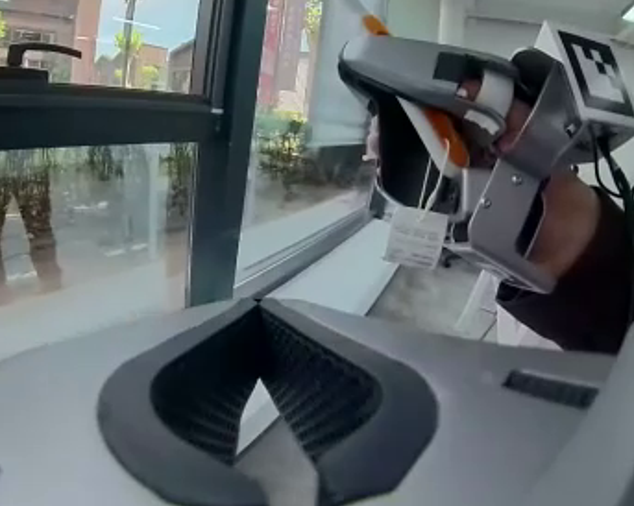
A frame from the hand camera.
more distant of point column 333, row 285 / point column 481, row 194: point column 333, row 285
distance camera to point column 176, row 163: 61.8 centimeters
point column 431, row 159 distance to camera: 18.1 centimeters
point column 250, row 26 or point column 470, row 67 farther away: point column 250, row 26
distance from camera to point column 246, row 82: 55.0 centimeters
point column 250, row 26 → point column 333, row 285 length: 121.2 centimeters
